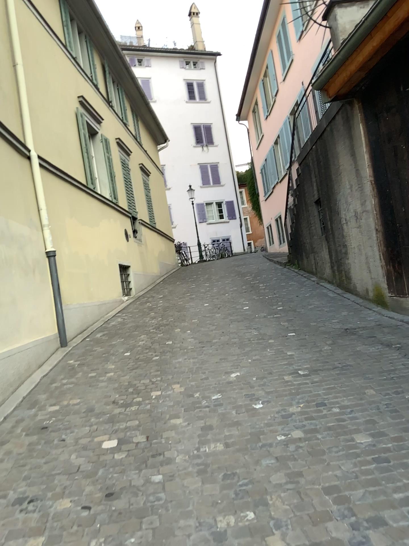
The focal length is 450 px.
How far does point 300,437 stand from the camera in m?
2.99

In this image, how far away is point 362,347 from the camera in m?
4.88

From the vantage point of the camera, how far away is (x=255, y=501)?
2350 millimetres

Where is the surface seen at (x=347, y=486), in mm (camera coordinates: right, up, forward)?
(742, -1123, 2379)

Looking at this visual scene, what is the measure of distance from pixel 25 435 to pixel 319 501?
2.37 metres

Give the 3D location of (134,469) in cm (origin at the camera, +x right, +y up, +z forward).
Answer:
(-44, -123, 284)

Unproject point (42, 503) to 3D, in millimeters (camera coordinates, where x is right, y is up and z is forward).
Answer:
(-922, -1312, 2576)

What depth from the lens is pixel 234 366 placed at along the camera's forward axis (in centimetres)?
472

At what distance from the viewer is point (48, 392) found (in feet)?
14.8

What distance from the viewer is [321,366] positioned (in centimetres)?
439

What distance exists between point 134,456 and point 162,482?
423 mm

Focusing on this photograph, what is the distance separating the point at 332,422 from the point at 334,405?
1.02 feet

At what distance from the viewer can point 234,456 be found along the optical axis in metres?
2.85

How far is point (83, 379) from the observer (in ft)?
15.8

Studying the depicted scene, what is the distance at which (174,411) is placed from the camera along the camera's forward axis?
3.69m
